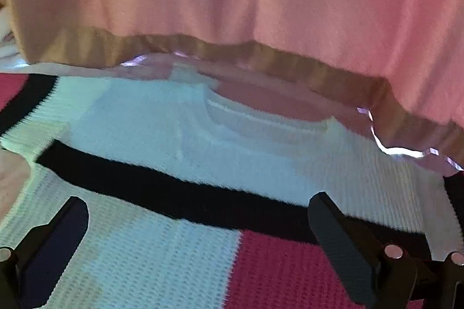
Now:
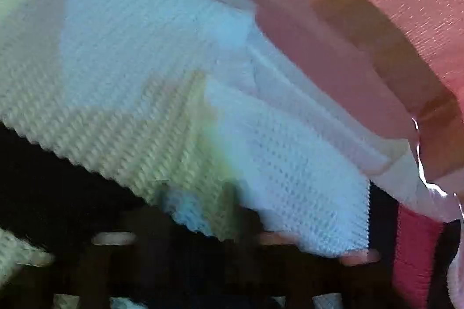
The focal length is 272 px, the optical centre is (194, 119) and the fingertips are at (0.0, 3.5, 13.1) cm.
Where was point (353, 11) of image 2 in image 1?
[281, 62]
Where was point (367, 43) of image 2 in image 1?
[297, 76]
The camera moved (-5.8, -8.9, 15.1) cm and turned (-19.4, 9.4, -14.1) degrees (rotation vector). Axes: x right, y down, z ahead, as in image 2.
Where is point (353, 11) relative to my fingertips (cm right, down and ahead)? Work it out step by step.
Match in image 1: (281, 62)
Lens distortion: too large to triangulate
Estimated depth ≈ 22.3 cm
Right of the camera ≈ 15.9 cm
Down from the camera ≈ -10.9 cm
Offset = (right, down, depth) - fingertips = (15.9, -10.9, 22.3) - (0.0, 3.5, 13.1) = (15.9, -14.4, 9.2) cm
Between the fingers? no
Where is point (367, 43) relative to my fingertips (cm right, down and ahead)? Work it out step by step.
Match in image 1: (297, 76)
Lens distortion: too large to triangulate
Estimated depth ≈ 24.4 cm
Right of the camera ≈ 18.7 cm
Down from the camera ≈ -8.3 cm
Offset = (right, down, depth) - fingertips = (18.7, -8.3, 24.4) - (0.0, 3.5, 13.1) = (18.7, -11.8, 11.3) cm
Between the fingers? no
